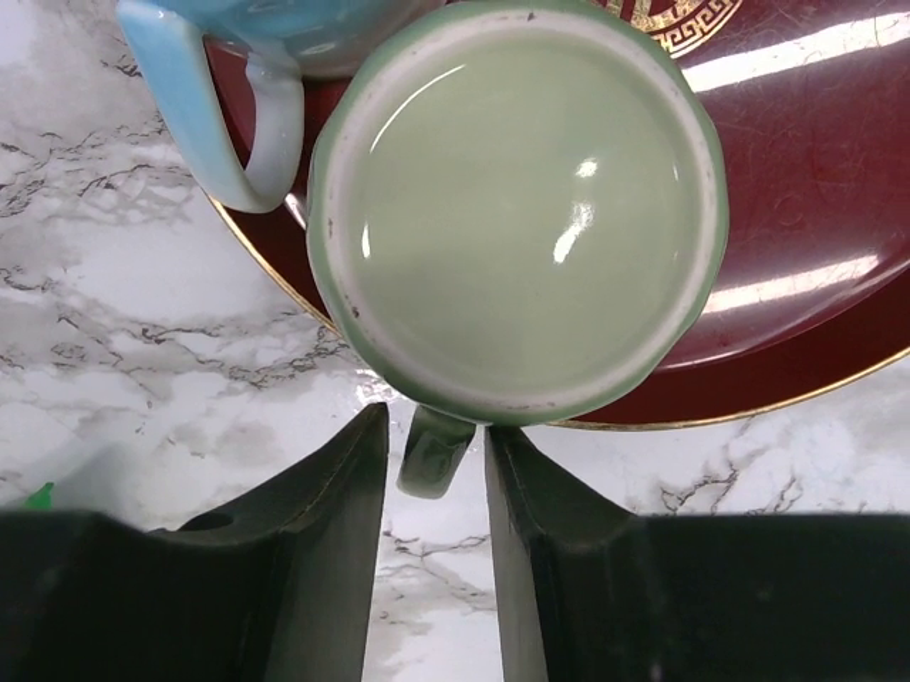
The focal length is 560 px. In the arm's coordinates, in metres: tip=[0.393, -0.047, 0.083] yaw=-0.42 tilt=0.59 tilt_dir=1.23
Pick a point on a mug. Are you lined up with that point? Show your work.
Mug: pixel (516, 192)
Going straight down, the gripper lands at: (434, 417)
Offset right in the image ≈ 0.019 m
Offset up in the image ≈ 0.059 m
Image right, in the arm's axes = (cos(yaw), sin(yaw)) = (cos(-0.42), sin(-0.42)) = (0.913, -0.408)
Image up, in the arm's axes = (-sin(yaw), cos(yaw)) = (0.408, 0.913)
Move = offset right · image right + offset up · image up = 0.019 · (0.913, -0.408) + 0.059 · (0.408, 0.913) = (0.041, 0.046) m
Goal = tip + move = (0.393, -0.047) + (0.041, 0.046) = (0.434, -0.001) m
Length of the move = √(0.041² + 0.046²) = 0.062 m
Lined up (within 0.02 m)? 0.062 ≥ 0.02, so no
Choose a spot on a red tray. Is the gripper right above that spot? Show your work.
Red tray: pixel (804, 85)
Going straight down, the gripper lands at: (434, 417)
Offset right in the image ≈ 0.112 m
Offset up in the image ≈ 0.090 m
Image right, in the arm's axes = (cos(yaw), sin(yaw)) = (cos(-0.42), sin(-0.42)) = (0.913, -0.408)
Image up, in the arm's axes = (-sin(yaw), cos(yaw)) = (0.408, 0.913)
Move = offset right · image right + offset up · image up = 0.112 · (0.913, -0.408) + 0.090 · (0.408, 0.913) = (0.139, 0.036) m
Goal = tip + move = (0.393, -0.047) + (0.139, 0.036) = (0.532, -0.011) m
Length of the move = √(0.139² + 0.036²) = 0.144 m
Lined up (within 0.02 m)? 0.144 ≥ 0.02, so no
